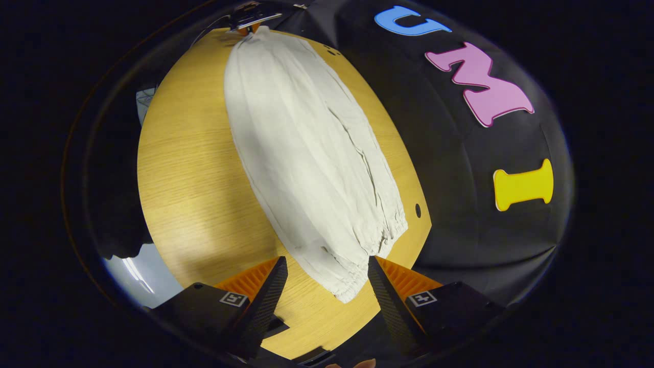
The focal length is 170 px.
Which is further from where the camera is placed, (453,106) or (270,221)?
(453,106)

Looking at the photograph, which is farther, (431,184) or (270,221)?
(431,184)

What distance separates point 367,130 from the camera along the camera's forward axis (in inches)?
15.51

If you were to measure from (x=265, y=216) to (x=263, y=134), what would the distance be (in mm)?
114

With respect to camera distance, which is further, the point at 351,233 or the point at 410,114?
the point at 410,114

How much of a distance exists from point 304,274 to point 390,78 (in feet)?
2.805

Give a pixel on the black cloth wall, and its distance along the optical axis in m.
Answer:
(460, 204), 0.620 m

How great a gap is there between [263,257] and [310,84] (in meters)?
0.371

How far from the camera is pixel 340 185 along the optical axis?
0.263 m

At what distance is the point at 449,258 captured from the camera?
0.571 metres

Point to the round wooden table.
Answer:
(189,179)

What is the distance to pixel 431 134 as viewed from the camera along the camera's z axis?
58.5cm

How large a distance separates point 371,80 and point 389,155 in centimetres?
48.5

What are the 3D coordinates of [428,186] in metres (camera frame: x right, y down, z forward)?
(0.470, -0.010, 0.662)

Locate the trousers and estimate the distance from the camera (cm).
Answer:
(307, 153), 22.4 cm

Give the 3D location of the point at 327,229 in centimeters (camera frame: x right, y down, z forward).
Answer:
(0.0, 6.4, 21.9)

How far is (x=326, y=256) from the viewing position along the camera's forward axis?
0.211m

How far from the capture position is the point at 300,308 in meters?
0.162

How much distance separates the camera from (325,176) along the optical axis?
239 mm

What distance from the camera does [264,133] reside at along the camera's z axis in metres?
0.186
